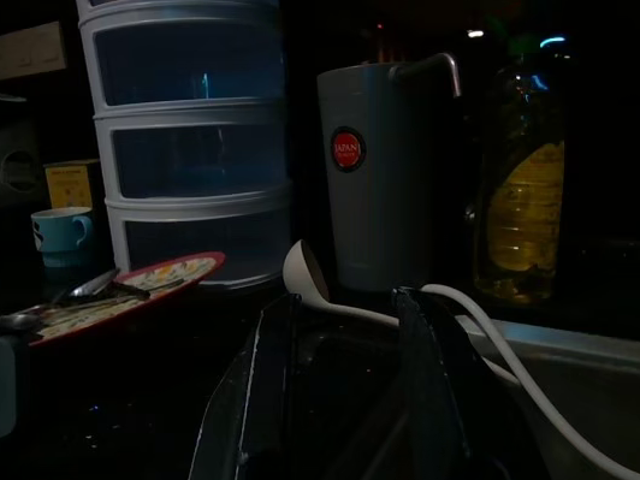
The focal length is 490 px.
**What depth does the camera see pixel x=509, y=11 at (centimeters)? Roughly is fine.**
The depth is 49 centimeters.

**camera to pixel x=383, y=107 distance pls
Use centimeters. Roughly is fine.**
Roughly 47 centimeters.

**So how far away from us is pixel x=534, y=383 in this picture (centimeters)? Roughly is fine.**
Close to 43 centimeters.

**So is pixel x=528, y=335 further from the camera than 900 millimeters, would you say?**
No

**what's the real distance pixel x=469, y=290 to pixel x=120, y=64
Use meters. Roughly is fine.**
Roughly 0.45 meters.

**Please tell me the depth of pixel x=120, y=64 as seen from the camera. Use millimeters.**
513 millimeters, roughly.

